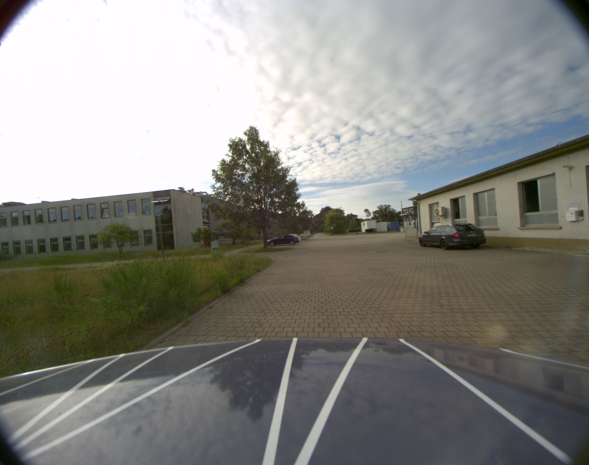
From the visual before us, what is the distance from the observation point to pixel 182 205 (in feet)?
88.1

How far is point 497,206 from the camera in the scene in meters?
11.5

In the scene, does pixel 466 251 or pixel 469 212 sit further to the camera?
pixel 469 212

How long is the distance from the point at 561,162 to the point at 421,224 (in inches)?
472

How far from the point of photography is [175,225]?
25525 mm

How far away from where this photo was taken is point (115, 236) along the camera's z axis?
21.7 meters

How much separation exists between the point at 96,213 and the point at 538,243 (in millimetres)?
40719

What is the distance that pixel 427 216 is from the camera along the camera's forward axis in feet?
62.2

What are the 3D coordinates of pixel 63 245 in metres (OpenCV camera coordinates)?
(-30.60, 1.38, 27.33)

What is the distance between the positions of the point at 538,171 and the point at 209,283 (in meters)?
14.3

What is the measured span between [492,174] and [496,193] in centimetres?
114

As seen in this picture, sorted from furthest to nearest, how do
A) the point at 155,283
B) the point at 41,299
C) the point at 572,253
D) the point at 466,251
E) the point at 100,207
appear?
the point at 100,207
the point at 466,251
the point at 572,253
the point at 41,299
the point at 155,283

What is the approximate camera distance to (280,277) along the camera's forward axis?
7.84 metres

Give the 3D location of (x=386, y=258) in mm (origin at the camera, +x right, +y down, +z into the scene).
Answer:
(4981, 1289, 11386)

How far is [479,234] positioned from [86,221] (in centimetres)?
4010

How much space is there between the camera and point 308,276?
7668mm

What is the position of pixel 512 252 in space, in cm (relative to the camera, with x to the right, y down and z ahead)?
(1018, 81, 969)

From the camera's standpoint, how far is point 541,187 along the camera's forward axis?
30.4 feet

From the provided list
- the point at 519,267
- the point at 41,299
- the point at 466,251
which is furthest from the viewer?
the point at 466,251

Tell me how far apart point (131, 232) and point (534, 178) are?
1300 inches

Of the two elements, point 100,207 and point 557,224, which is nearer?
point 557,224

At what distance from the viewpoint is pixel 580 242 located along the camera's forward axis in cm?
793

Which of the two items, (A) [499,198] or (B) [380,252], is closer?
(A) [499,198]
